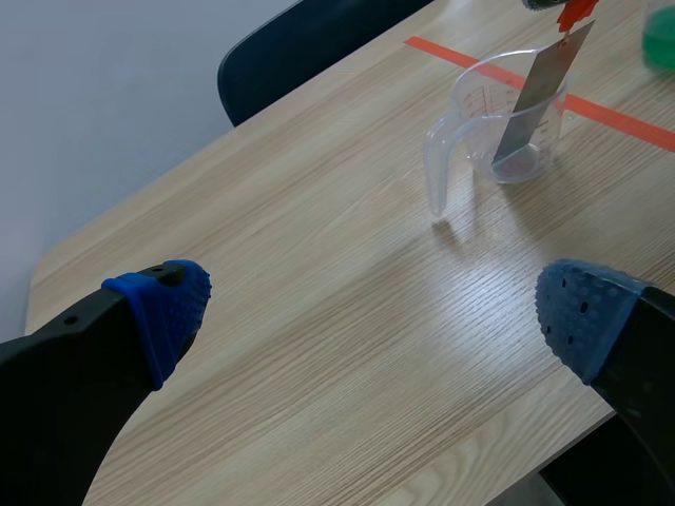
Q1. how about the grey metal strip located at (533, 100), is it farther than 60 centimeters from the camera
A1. No.

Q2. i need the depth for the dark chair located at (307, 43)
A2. 66.9 centimeters.

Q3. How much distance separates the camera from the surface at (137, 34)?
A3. 84.3 centimeters.

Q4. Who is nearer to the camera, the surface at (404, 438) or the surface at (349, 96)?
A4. The surface at (404, 438).

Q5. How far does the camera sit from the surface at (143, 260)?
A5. 51.3 centimeters.

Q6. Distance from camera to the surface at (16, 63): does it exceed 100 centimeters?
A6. No.

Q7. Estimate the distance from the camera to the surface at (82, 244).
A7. 59.1 centimeters.

